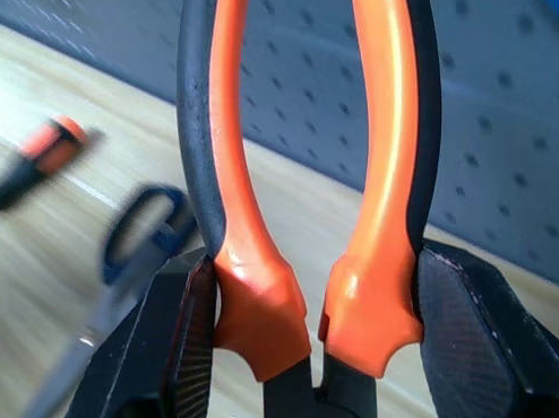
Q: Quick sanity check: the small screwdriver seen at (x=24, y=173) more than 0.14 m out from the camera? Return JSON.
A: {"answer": true}
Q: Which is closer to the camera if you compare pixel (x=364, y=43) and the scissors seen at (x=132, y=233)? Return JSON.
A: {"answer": "pixel (x=364, y=43)"}
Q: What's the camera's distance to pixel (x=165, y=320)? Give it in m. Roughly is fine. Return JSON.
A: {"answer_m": 0.07}
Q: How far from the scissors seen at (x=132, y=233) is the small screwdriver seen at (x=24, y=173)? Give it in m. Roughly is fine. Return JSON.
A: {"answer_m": 0.10}
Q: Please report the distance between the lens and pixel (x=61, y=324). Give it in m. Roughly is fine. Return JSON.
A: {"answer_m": 0.25}
